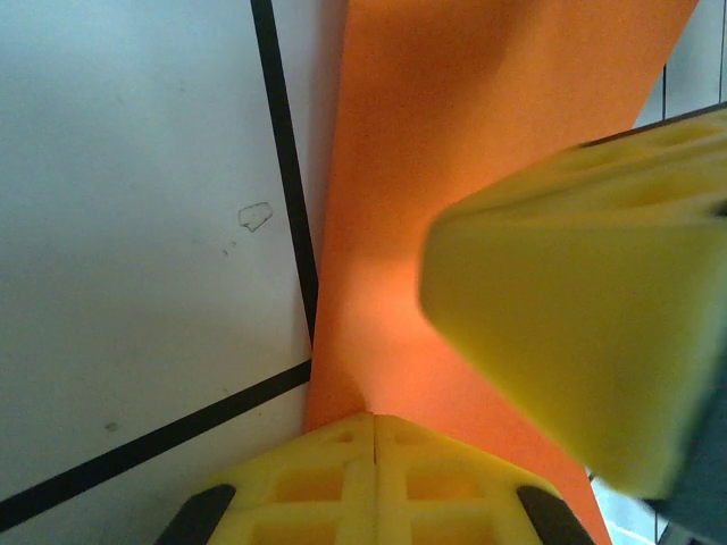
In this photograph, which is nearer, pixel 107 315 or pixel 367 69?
pixel 107 315

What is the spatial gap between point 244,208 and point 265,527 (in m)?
0.047

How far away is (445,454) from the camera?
0.241 feet

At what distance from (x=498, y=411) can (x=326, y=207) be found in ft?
0.252

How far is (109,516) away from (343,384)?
4.3 cm

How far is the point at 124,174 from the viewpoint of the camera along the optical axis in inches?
2.41

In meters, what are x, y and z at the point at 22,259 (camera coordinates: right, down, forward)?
(-0.042, -0.002, 0.055)

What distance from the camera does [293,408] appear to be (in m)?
0.083

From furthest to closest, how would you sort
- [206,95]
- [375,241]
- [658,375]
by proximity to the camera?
[375,241]
[206,95]
[658,375]

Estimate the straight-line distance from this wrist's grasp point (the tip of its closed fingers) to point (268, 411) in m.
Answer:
0.025

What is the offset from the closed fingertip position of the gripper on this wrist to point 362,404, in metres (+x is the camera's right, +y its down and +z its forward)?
(-0.001, -0.008, -0.002)

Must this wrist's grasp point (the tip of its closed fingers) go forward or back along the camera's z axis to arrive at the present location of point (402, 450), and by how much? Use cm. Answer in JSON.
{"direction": "back", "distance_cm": 1.9}

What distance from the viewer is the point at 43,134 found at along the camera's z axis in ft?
0.180

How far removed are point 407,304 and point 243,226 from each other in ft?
0.129

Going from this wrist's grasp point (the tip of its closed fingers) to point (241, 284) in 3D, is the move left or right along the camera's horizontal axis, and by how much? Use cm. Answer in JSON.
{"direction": "left", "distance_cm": 2.1}

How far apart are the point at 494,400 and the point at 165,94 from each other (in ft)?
0.344

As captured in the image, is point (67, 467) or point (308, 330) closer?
point (67, 467)

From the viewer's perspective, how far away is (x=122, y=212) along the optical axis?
62mm

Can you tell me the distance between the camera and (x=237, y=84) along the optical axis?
0.231 feet

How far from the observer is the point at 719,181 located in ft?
0.163

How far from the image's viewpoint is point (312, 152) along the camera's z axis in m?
0.081

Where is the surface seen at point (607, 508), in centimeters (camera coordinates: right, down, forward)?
(11.0, 10.4, 19.9)

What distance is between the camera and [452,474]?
7.1 cm

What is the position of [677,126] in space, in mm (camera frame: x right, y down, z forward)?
(52, -25, 73)

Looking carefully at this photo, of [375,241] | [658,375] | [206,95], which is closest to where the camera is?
[658,375]

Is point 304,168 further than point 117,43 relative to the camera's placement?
Yes
